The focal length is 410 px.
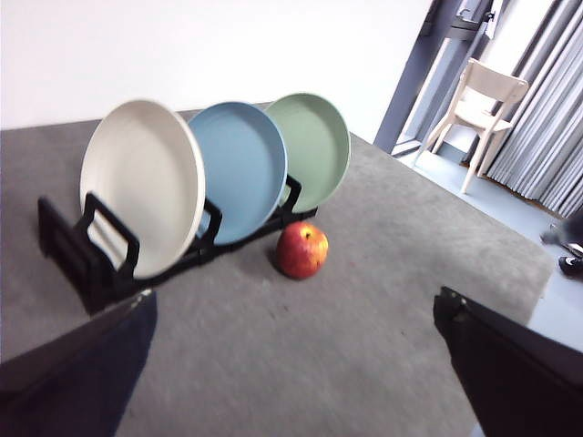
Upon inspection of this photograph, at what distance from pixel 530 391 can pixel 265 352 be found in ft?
1.352

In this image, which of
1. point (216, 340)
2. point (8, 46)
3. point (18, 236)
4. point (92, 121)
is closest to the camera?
point (216, 340)

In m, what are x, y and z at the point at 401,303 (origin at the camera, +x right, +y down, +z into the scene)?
(0.153, 0.126, 0.618)

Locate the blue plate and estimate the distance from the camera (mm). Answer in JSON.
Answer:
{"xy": [238, 168], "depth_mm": 588}

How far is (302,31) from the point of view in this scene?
41.74 inches

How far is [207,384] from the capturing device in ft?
1.397

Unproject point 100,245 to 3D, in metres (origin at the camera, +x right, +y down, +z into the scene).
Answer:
(-0.245, 0.033, 0.516)

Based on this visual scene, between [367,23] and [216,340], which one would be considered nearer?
[216,340]

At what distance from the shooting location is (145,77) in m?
0.827

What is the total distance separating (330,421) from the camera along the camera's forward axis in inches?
16.94

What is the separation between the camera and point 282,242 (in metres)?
0.570

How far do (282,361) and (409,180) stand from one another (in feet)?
2.060

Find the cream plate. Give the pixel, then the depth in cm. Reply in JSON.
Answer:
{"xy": [141, 188], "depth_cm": 51.7}

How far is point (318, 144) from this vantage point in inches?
27.15

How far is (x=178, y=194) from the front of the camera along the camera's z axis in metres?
0.485

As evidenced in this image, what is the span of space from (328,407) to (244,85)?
81.8 centimetres

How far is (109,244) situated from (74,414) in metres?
0.466

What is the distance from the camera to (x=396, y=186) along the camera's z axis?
93.3 centimetres

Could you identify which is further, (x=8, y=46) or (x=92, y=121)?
(x=92, y=121)

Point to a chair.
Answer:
(477,104)
